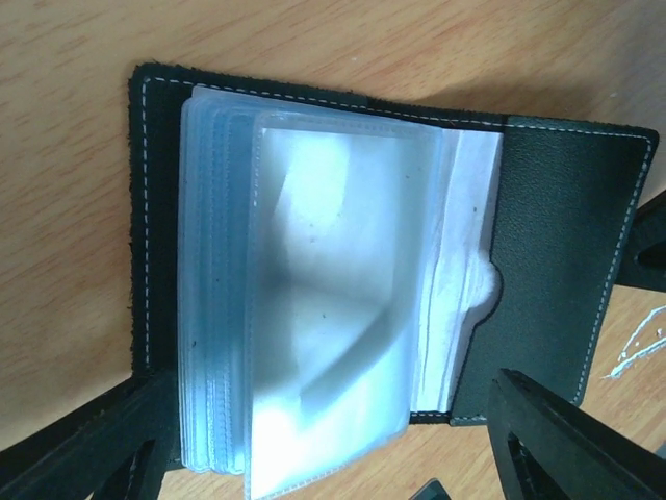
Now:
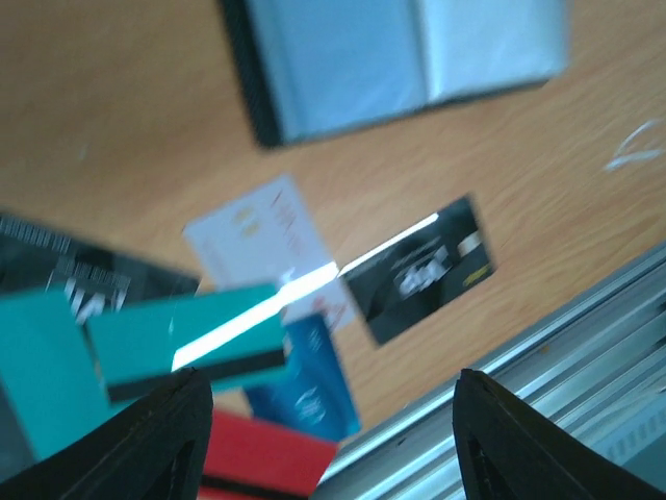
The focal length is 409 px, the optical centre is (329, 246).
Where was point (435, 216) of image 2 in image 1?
out of view
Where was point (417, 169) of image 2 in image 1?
[360, 480]
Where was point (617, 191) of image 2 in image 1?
[623, 396]
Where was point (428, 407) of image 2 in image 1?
out of view
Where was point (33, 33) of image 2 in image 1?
out of view
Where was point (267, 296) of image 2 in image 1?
out of view
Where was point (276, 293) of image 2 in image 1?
out of view
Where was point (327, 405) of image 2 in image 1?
out of view
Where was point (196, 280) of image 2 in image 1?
out of view
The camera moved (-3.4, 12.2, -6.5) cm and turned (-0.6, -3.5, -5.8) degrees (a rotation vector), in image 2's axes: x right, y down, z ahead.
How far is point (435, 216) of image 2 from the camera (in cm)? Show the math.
In image 1: out of view, so can't triangulate
Depth ≈ 21.9 cm
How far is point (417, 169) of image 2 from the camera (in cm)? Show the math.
In image 1: (360, 480)
Lens distortion: small
Without the rotation = (360, 480) rotated by (0.6, 3.5, 5.8) degrees = (361, 479)
Parallax in y = 479 - 169 = 310 px
Pixels from centre = 479 - 246 = 233 px
Depth = (focal length · move down - pixels from centre · move ahead) / parallax = (409 · 12.2 - 233 · (-6.5)) / 310 = (4989.8 - (-1514.5)) / 310 = 6504.3 / 310 = 21.0 cm
